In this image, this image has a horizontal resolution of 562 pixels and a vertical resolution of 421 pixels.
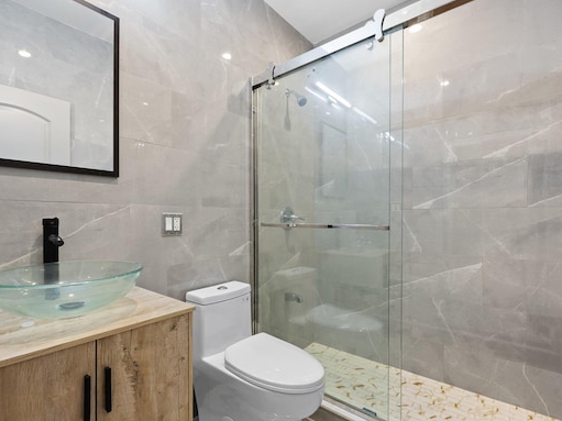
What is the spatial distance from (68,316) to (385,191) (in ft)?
4.68

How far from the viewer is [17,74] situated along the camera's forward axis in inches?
43.0

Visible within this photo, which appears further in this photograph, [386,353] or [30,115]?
[386,353]

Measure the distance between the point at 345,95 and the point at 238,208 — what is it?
36.4 inches

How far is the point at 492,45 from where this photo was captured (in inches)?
75.6

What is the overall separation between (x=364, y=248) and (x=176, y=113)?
125 centimetres

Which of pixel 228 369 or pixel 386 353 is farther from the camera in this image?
pixel 386 353

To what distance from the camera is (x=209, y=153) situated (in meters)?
1.77

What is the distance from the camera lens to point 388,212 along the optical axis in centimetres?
160

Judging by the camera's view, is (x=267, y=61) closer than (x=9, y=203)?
No

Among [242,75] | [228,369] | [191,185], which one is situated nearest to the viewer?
[228,369]

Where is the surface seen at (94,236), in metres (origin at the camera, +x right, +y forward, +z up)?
(-0.81, 1.28, -0.11)

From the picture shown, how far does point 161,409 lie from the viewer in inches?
39.2

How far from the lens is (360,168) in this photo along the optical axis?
1.69 metres

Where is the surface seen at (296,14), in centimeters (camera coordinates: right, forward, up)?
(11, 230, 145)

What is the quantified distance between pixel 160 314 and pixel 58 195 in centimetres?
66

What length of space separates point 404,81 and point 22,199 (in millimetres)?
2282

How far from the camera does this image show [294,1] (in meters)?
2.15

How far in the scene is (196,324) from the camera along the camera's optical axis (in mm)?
1488

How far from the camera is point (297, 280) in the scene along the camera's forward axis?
2.01 meters

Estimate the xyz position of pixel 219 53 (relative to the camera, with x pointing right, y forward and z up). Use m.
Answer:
(-0.37, 1.84, 0.94)

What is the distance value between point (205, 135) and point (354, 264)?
113 centimetres

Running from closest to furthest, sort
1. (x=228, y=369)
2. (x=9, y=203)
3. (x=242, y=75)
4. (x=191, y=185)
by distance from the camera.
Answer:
1. (x=9, y=203)
2. (x=228, y=369)
3. (x=191, y=185)
4. (x=242, y=75)
